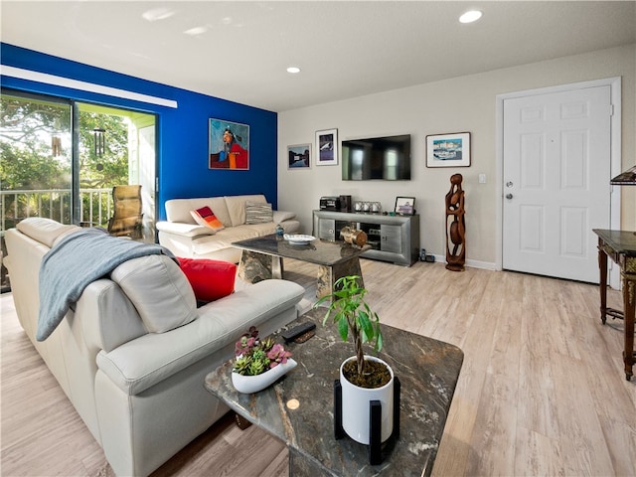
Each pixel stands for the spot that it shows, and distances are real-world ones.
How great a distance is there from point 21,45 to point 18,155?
1018 millimetres

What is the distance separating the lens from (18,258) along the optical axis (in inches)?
71.9

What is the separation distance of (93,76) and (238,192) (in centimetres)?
236

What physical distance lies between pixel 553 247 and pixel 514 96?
1.74 metres

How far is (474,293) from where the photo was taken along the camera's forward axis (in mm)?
3129

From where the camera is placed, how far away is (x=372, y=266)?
4156mm

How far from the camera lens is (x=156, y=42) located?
290 cm

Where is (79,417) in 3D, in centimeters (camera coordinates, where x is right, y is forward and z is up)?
(-113, 152, -85)

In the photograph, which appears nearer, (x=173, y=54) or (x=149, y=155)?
(x=173, y=54)

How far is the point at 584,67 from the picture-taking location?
323 centimetres

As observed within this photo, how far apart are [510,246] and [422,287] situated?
1358 mm

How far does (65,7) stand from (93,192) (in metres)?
2.08

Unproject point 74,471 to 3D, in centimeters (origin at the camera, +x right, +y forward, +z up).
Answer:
(-93, 123, -89)

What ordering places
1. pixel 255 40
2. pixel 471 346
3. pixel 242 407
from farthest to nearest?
pixel 255 40
pixel 471 346
pixel 242 407

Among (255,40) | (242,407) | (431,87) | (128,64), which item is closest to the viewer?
(242,407)

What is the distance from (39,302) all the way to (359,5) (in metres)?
2.73

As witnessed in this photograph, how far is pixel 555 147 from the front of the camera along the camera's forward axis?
3.43 metres

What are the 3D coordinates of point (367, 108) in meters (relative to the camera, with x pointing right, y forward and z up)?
(0.72, 4.73, 1.91)

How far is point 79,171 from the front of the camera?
11.8ft

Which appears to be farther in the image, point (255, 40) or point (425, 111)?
point (425, 111)

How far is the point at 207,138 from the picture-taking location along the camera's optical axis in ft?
15.7

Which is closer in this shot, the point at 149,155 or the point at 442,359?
the point at 442,359

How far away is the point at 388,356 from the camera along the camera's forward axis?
1.17 m
